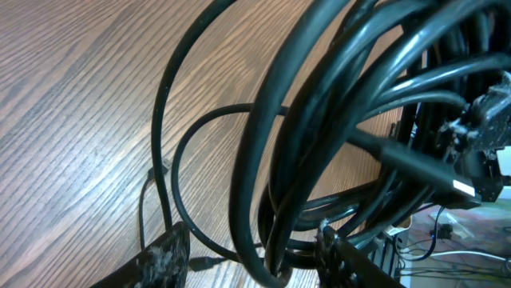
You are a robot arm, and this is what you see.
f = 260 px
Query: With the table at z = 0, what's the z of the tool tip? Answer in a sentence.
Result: I'd estimate 23.0 cm.
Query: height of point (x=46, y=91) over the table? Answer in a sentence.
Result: Its height is 0.0 cm.
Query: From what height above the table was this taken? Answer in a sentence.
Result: The camera is at 32.0 cm.
